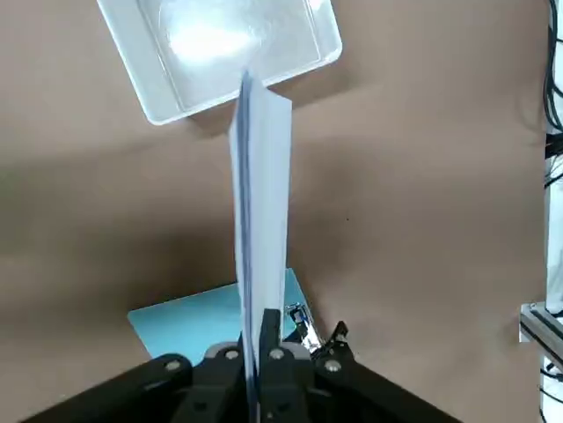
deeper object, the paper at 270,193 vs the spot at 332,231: the spot at 332,231
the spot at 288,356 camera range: 11 cm
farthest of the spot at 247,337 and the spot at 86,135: the spot at 86,135
